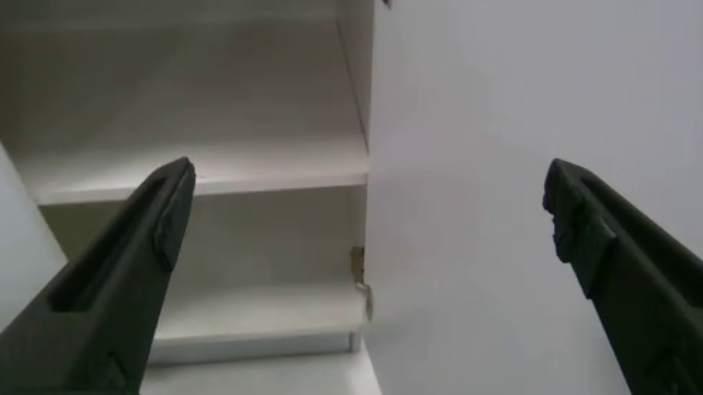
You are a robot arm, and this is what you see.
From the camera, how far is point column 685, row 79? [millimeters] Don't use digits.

one hundred twenty-three millimetres

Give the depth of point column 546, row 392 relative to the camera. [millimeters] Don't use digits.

two hundred nineteen millimetres

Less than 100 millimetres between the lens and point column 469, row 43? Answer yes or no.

no

